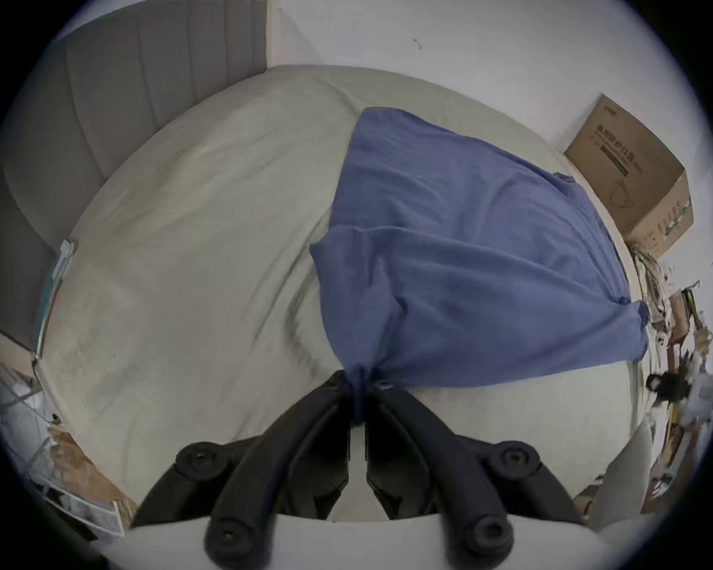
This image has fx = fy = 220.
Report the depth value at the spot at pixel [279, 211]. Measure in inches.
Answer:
6.5in
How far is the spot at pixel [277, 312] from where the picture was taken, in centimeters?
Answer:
13.0cm
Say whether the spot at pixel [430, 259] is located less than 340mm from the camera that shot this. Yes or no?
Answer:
Yes
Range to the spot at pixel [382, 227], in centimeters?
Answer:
17.1cm
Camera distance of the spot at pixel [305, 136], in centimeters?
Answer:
22.5cm
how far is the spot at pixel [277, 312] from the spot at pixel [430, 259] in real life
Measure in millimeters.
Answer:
121mm
